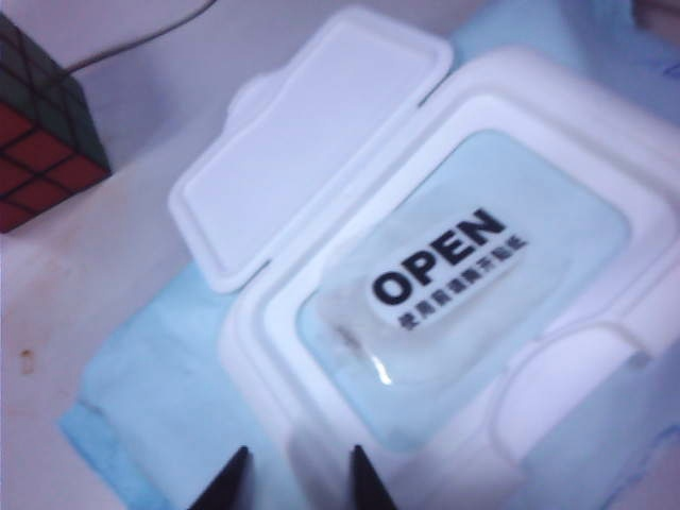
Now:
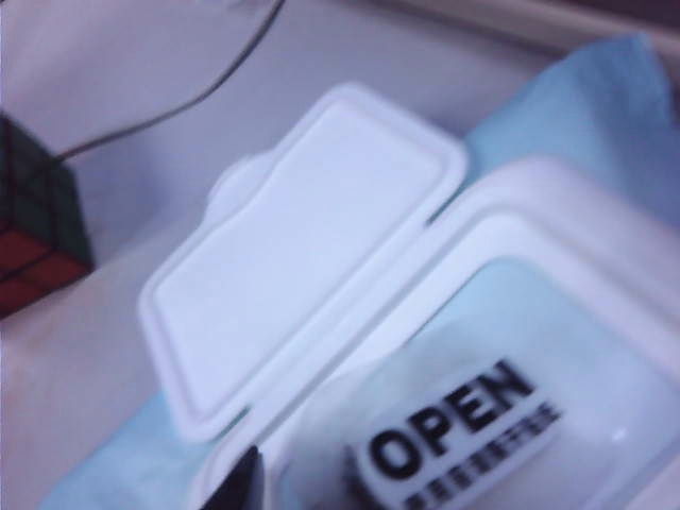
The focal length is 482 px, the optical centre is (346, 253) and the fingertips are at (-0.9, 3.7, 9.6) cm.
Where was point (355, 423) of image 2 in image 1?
[360, 270]
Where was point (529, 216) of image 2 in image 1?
[506, 93]
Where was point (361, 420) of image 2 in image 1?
[365, 267]
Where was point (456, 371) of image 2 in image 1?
[441, 222]
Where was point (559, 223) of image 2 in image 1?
[530, 98]
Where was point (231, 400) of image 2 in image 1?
[254, 257]
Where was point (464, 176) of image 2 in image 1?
[450, 67]
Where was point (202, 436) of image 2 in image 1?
[231, 287]
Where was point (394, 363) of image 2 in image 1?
[392, 219]
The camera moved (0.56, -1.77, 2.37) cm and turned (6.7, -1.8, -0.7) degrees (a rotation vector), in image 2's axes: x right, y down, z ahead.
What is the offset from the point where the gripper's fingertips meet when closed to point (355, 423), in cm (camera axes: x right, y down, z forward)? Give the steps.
Match in image 1: (360, 270)
Lens distortion: small
With the camera's turn undone = (360, 270) rotated by (-6.7, 1.8, 0.7) degrees = (375, 327)
Disparity in y = 327 − 423 = -96 px
Pixels from centre = 327 − 253 = 74 px
Depth = (focal length × move down − pixels from centre × move ahead) / disparity = (482 × (-1.77) − 74 × 2.37) / (-96) = (-853.14 − 175.38) / (-96) = -1028.52 / (-96) = 10.7 cm
Right of the camera = (x − centre x) × depth / focal length = (355 − 346) × 10.7 / 482 = 0.2 cm
Down from the camera = (y − centre y) × depth / focal length = (423 − 253) × 10.7 / 482 = 3.8 cm
From the fingertips = (right, down, depth) − fingertips = (0.2, 3.8, 10.7) − (-0.9, 3.7, 9.6) = (1.1, 0.1, 1.1) cm
Between the fingers? maybe
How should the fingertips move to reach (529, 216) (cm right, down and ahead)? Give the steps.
Match in image 1: (506, 93)
Lens distortion: small
With the camera's turn undone = (506, 93) rotated by (-6.7, 1.8, 0.7) degrees = (519, 154)
Disparity in y = 154 − 216 = -62 px
Pixels from centre = 154 − 253 = -99 px
Depth = (focal length × move down − pixels from centre × move ahead) / disparity = (482 × (-1.77) − (-99) × 2.37) / (-62) = (-853.14 − (-234.63)) / (-62) = -618.51 / (-62) = 10.0 cm
Right of the camera = (x − centre x) × depth / focal length = (529 − 346) × 10.0 / 482 = 3.8 cm
Down from the camera = (y − centre y) × depth / focal length = (216 − 253) × 10.0 / 482 = -0.8 cm
From the fingertips = (right, down, depth) − fingertips = (3.8, -0.8, 10.0) − (-0.9, 3.7, 9.6) = (4.7, -4.5, 0.4) cm
Between the fingers? no
